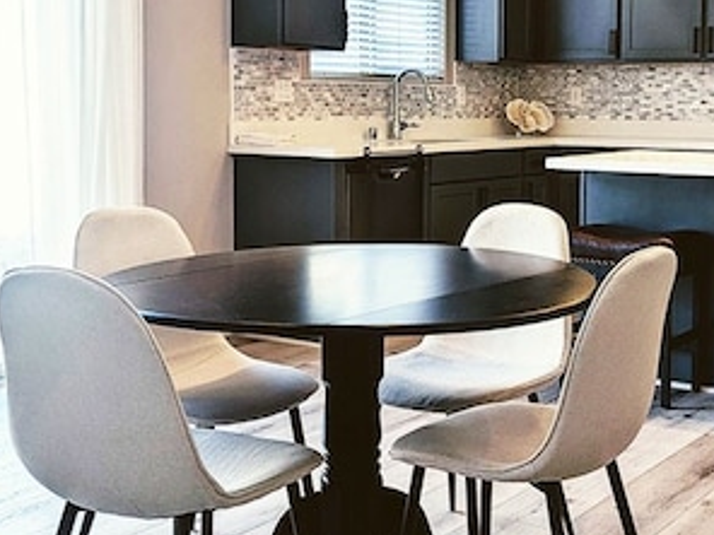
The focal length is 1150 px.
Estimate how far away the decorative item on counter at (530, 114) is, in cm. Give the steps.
Endpoints: (505, 116), (555, 116)
Actual size: about 30.7 cm
Size in pixels = 555 - 505 = 50 px
Depth = focal length * actual size / size in pixels = 1150 * 30.7 / 50 = 706.1 cm
